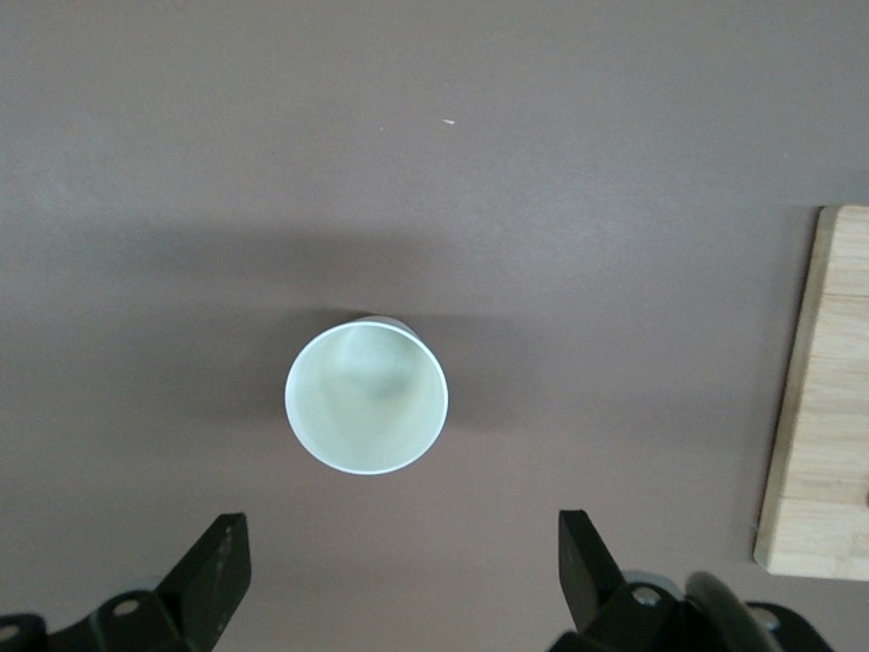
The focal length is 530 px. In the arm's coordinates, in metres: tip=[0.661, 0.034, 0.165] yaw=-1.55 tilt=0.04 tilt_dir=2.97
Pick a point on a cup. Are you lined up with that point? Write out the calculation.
Cup: pixel (367, 397)
Spot straight below the gripper: (418, 396)
Gap right in the image ~ -0.033 m
Gap up in the image ~ -0.008 m
Image right, in the arm's axes = (cos(yaw), sin(yaw)) = (cos(-1.55), sin(-1.55)) = (0.021, -1.000)
Image up, in the arm's axes = (-sin(yaw), cos(yaw)) = (1.000, 0.021)
Move = gap right * image right + gap up * image up = -0.033 * (0.021, -1.000) + (-0.008) * (1.000, 0.021) = (-0.009, 0.033) m
Goal = tip + move = (0.661, 0.034) + (-0.009, 0.033) = (0.652, 0.067) m
Distance to move = sqrt((-0.009)**2 + 0.033**2) = 0.034 m
Lined up (within 0.02 m)? 0.034 >= 0.02, so no
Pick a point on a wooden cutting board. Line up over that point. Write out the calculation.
Wooden cutting board: pixel (812, 535)
Spot straight below the gripper: (418, 396)
Gap right in the image ~ 0.251 m
Gap up in the image ~ -0.105 m
Image right, in the arm's axes = (cos(yaw), sin(yaw)) = (cos(-1.55), sin(-1.55)) = (0.021, -1.000)
Image up, in the arm's axes = (-sin(yaw), cos(yaw)) = (1.000, 0.021)
Move = gap right * image right + gap up * image up = 0.251 * (0.021, -1.000) + (-0.105) * (1.000, 0.021) = (-0.100, -0.253) m
Goal = tip + move = (0.661, 0.034) + (-0.100, -0.253) = (0.561, -0.219) m
Distance to move = sqrt((-0.100)**2 + (-0.253)**2) = 0.272 m
Lined up to begin with (within 0.02 m)? 0.272 >= 0.02, so no
